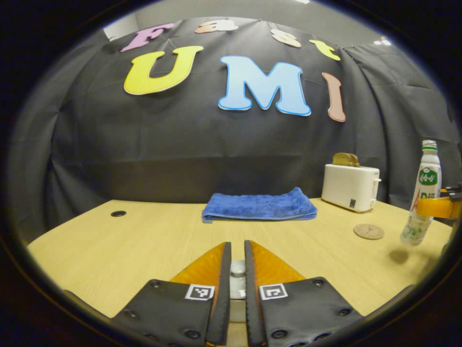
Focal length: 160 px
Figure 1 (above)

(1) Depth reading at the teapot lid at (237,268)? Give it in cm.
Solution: About 8.6 centimetres.
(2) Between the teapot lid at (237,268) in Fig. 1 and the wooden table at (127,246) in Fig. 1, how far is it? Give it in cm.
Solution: About 30.6 centimetres.
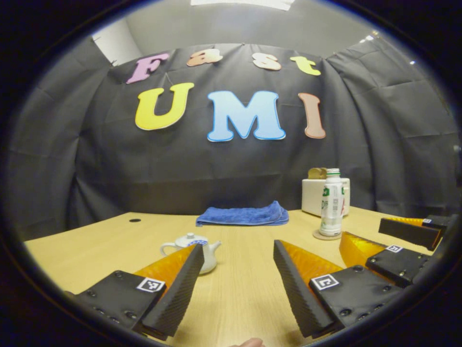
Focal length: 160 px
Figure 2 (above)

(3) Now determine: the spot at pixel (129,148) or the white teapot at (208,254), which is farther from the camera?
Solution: The spot at pixel (129,148).
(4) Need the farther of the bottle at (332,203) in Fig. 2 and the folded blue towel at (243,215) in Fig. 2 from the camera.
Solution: The folded blue towel.
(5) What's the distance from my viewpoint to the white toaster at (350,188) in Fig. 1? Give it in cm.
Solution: About 41.5 centimetres.
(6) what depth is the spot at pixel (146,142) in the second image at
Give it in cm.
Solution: About 69.7 centimetres.
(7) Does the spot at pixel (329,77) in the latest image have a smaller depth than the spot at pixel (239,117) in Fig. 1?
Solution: No.
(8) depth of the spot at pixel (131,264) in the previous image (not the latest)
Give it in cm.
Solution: About 19.3 centimetres.
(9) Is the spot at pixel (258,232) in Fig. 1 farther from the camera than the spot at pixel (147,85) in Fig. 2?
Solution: No.
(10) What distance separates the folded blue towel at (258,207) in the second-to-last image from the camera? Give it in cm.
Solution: About 45.7 centimetres.
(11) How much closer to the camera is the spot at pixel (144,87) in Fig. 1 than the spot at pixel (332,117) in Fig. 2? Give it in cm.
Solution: 27.2 centimetres.
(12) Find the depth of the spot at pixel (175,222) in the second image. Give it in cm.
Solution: About 59.8 centimetres.
